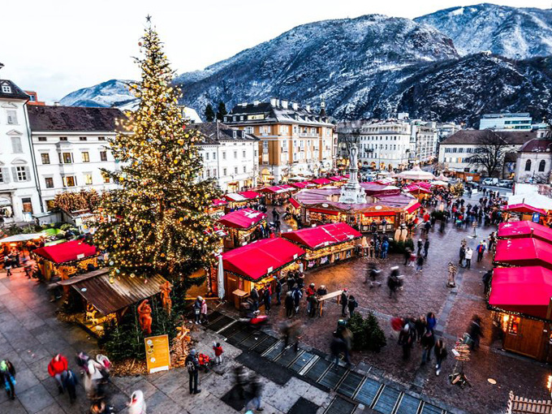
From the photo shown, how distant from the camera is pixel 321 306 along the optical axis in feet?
44.6

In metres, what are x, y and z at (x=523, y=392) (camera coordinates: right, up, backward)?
(7.57, -5.66, -9.13)

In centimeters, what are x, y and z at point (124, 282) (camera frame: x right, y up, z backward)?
(-619, -310, -1255)

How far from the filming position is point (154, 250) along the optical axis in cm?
1255

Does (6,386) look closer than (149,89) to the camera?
Yes

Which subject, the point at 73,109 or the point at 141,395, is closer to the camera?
the point at 141,395

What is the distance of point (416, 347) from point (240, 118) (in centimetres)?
5465

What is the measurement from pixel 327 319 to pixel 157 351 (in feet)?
22.8

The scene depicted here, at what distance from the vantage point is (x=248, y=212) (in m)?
24.4

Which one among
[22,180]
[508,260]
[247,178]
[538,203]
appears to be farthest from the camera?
[247,178]

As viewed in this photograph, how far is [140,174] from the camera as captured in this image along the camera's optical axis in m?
12.4

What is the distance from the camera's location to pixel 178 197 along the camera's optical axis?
42.6 feet

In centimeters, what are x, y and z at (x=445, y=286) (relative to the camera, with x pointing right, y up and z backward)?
(916, -431, -1625)

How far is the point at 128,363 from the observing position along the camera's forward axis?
10.5 meters

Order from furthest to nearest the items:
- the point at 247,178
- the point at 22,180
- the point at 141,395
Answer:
1. the point at 247,178
2. the point at 22,180
3. the point at 141,395

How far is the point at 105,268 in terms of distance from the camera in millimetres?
13199

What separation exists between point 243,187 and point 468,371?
41846 mm

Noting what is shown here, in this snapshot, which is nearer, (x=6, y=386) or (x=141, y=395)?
(x=141, y=395)

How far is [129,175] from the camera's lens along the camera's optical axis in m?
12.6

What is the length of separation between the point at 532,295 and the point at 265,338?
9989mm

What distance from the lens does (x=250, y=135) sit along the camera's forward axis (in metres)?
52.7

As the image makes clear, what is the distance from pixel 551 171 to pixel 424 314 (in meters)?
54.2

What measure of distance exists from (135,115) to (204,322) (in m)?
9.06
